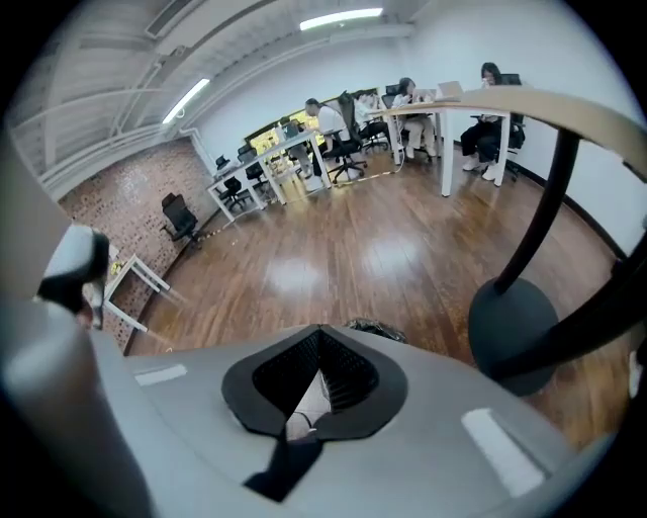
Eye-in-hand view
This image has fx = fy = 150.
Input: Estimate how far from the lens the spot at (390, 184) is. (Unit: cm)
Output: 134.8
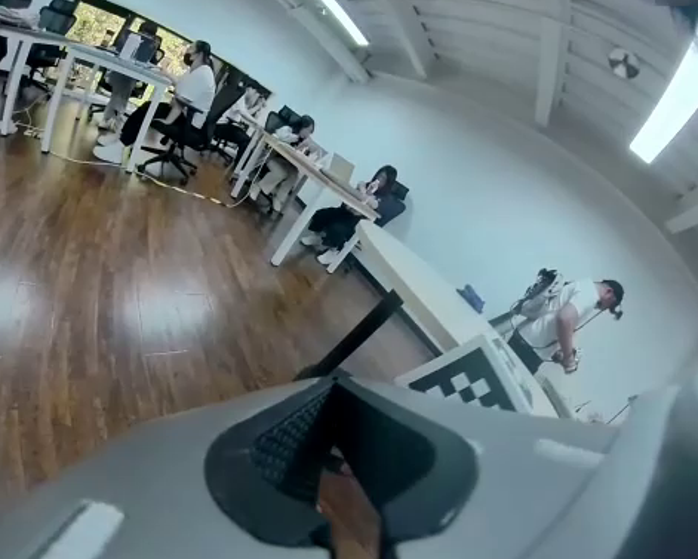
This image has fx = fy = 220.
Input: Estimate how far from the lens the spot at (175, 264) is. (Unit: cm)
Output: 89.2
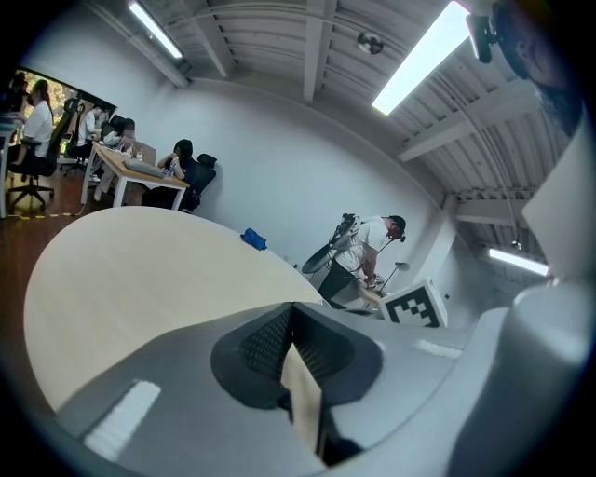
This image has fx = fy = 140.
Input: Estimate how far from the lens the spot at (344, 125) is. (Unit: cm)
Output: 146.1
